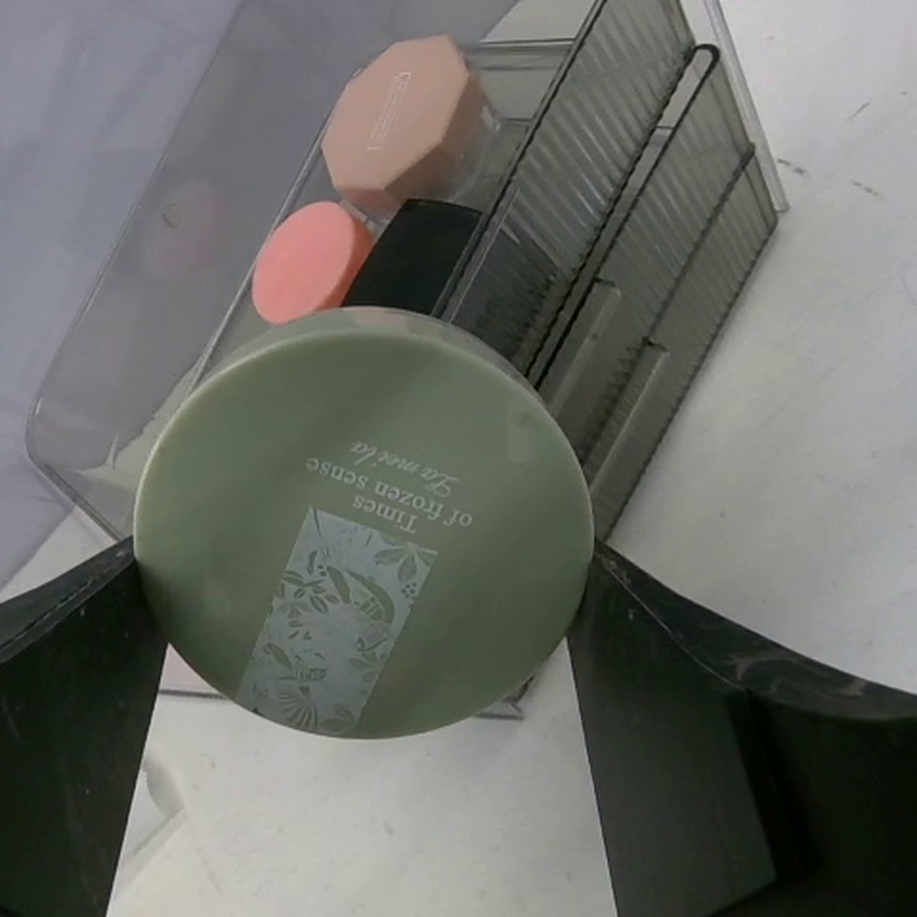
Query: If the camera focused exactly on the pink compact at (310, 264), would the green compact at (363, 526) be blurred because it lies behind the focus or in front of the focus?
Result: In front of the focus.
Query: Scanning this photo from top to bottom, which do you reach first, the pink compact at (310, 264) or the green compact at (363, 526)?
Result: The pink compact.
